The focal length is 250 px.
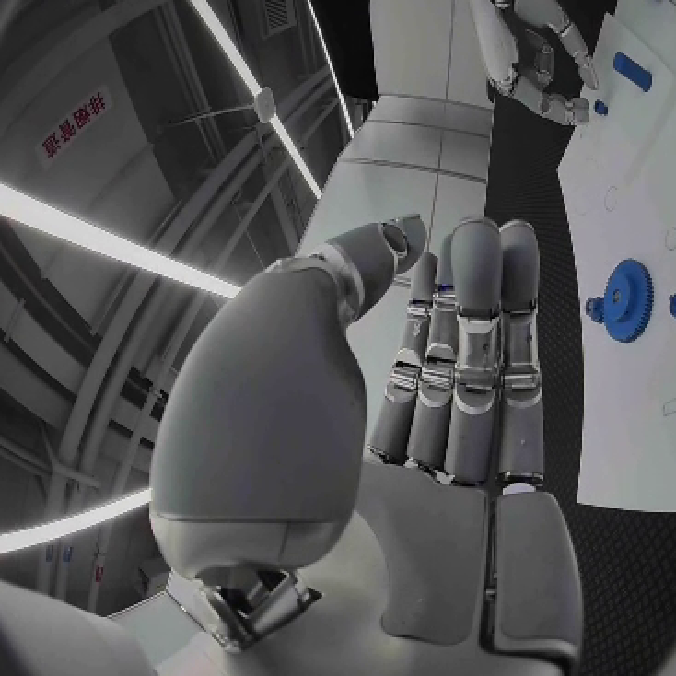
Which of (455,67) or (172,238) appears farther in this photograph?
(172,238)

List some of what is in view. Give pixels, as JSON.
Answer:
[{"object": "small sign", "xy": [74, 129]}]

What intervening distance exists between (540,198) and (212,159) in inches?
110.65

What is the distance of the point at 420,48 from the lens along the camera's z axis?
108.5 cm

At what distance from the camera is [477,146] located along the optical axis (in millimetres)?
1539

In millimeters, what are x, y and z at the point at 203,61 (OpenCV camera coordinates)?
(-1427, -2187, 1711)

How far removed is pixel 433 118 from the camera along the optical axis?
69.86 inches

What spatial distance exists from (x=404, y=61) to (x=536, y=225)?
1.590 meters

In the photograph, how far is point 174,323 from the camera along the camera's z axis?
1943 mm

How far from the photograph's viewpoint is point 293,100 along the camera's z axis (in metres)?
2.719

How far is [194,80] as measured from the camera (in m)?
1.702

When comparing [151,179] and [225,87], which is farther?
[225,87]

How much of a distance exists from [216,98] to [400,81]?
1.914m

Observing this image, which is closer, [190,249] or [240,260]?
[190,249]

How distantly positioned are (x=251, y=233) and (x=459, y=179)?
92.45 inches

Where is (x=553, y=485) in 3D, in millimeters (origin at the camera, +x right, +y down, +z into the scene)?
(223, 131, 186)

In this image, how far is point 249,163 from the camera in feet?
6.667

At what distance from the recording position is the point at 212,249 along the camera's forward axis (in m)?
2.169
